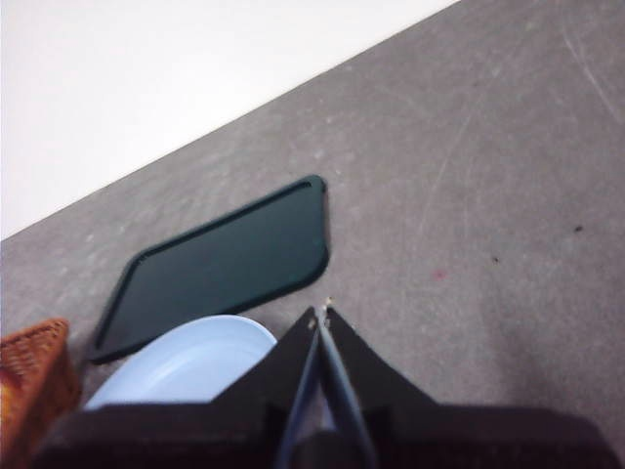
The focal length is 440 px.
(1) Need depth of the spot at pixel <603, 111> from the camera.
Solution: About 34.6 centimeters.
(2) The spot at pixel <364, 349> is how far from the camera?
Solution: About 10.2 centimeters.
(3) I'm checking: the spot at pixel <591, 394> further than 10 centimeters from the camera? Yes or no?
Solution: Yes.
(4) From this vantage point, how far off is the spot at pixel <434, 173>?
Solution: About 39.2 centimeters.
